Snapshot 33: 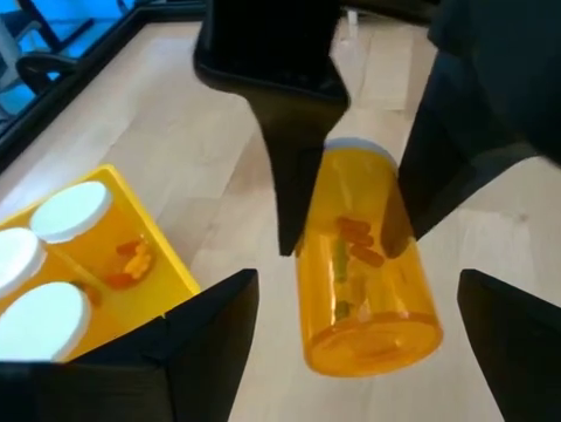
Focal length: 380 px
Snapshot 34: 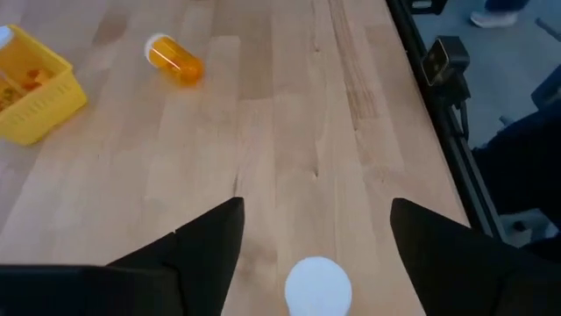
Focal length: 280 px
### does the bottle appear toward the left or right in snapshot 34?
Left.

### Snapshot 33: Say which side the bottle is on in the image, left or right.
Right.

